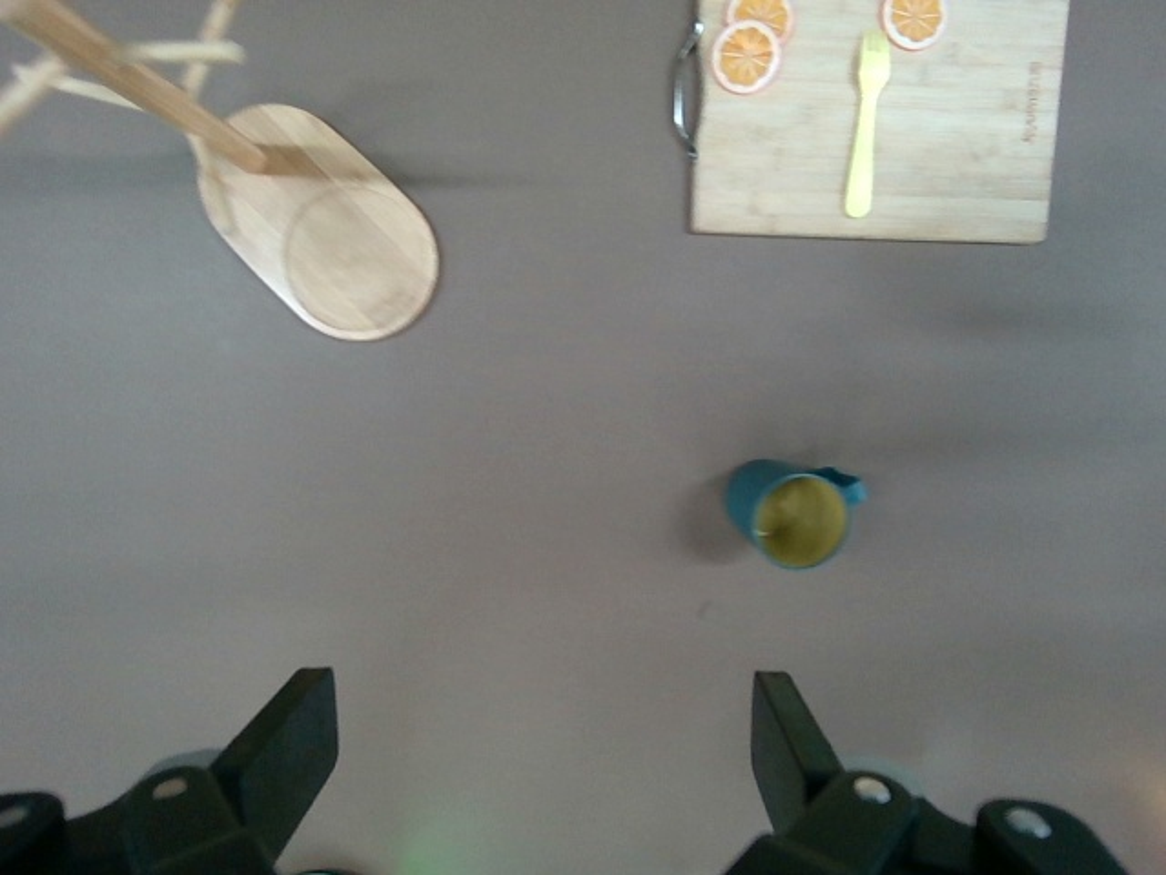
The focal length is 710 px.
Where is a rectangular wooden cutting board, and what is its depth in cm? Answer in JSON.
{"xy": [968, 183], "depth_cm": 63.4}
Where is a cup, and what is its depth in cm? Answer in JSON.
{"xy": [797, 516], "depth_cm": 63.7}
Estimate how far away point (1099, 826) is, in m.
0.754
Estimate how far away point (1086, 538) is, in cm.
70.8
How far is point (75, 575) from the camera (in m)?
0.629
